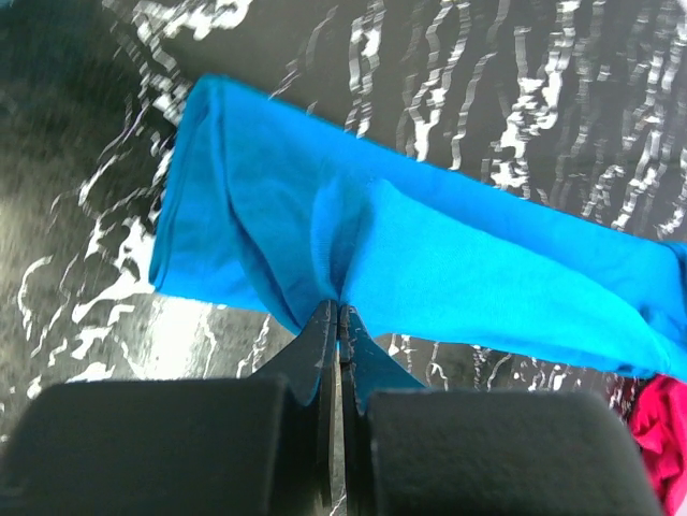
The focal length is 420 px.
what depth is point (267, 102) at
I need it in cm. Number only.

23.7

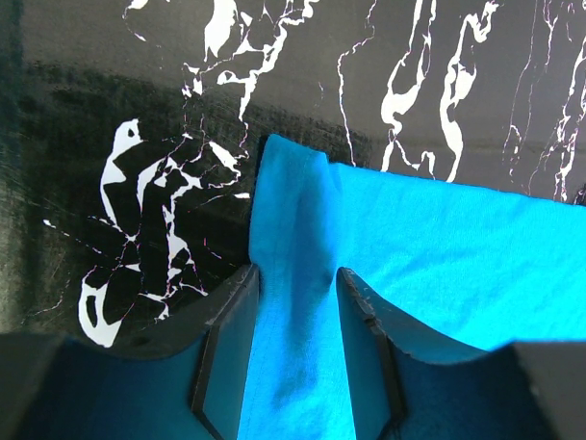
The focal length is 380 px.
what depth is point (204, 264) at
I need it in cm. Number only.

14.2

